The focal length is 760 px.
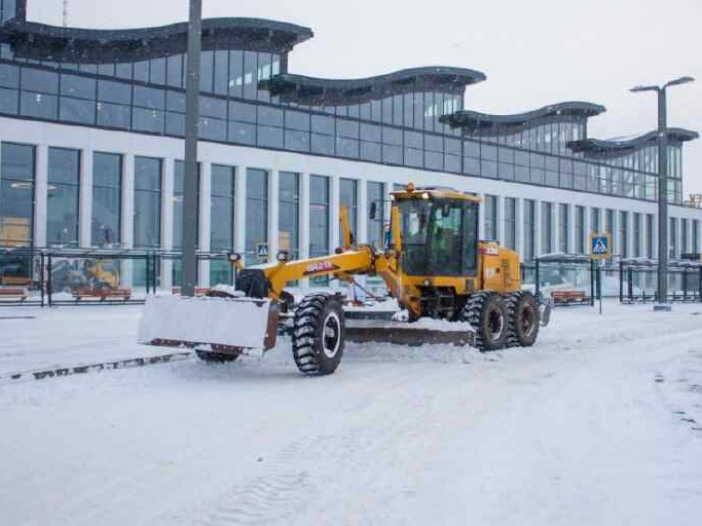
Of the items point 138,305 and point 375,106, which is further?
point 375,106

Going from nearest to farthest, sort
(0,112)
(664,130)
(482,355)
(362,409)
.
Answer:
(362,409) → (482,355) → (664,130) → (0,112)

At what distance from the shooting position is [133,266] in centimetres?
4125

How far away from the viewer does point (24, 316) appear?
76.0 feet

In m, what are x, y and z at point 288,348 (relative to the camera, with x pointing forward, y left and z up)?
(13.05, 1.07, -1.47)

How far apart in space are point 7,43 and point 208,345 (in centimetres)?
3590

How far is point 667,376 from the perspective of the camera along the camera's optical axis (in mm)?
11085

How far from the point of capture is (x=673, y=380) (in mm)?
10618

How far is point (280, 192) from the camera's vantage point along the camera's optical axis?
47042mm

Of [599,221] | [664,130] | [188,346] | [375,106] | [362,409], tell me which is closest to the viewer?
[362,409]

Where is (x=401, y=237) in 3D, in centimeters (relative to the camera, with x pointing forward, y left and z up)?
(1388, -92, 46)

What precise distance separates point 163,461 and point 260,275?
5278mm

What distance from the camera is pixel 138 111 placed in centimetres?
4250

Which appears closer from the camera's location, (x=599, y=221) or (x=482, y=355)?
(x=482, y=355)

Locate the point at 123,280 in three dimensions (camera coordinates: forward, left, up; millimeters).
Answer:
(40693, 12073, -957)

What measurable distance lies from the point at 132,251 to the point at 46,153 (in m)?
10.3

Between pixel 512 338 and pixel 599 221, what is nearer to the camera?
pixel 512 338

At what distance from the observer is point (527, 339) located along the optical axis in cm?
1601

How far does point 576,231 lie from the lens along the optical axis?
6359 centimetres

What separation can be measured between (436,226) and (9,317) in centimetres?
1462

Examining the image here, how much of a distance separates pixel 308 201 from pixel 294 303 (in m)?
36.8

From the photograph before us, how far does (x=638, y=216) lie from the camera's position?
7022 centimetres

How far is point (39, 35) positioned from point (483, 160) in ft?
106
